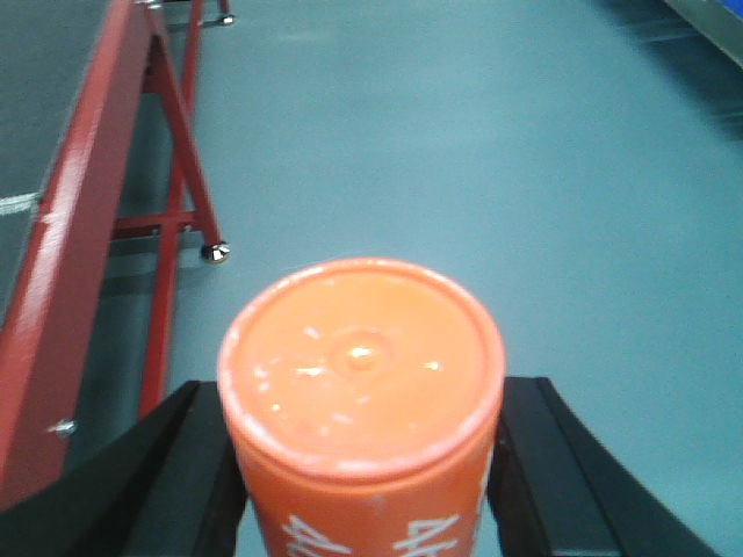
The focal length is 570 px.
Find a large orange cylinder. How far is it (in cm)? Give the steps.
Position in the image: (362, 382)
Opposite edges: (223, 407), (500, 407)
Apparent span = 500 - 223 = 277 px
Physical span ~ 5.0 cm
Depth = focal length * physical span / apparent span = 570 * 5.0 / 277 = 10.3 cm
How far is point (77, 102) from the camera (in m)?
0.76
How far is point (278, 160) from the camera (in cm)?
178.2
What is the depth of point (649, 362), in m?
1.34
